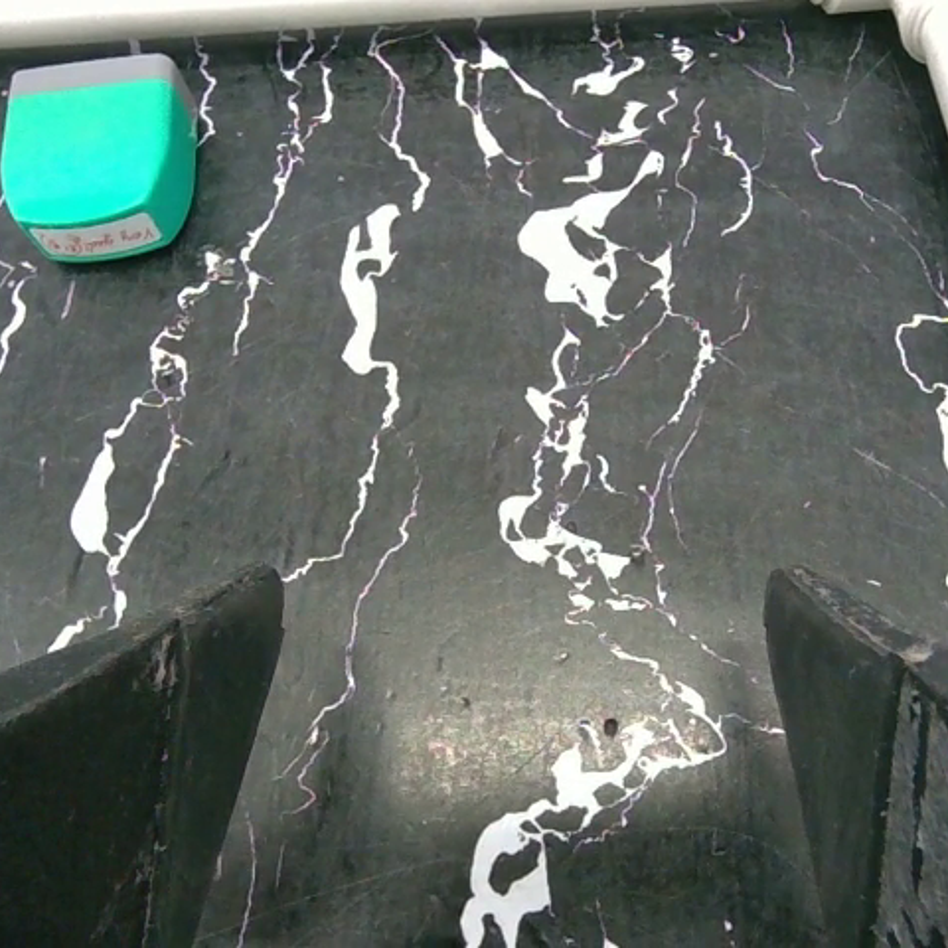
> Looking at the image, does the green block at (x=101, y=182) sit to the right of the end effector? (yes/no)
no
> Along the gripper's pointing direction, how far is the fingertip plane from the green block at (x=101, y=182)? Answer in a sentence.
Along the gripper's pointing direction, the green block at (x=101, y=182) lies ahead of the fingertips by 110 millimeters.
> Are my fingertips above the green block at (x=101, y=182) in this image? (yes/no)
No.
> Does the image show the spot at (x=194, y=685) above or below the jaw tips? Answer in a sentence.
The spot at (x=194, y=685) appears below the jaw tips in the image.
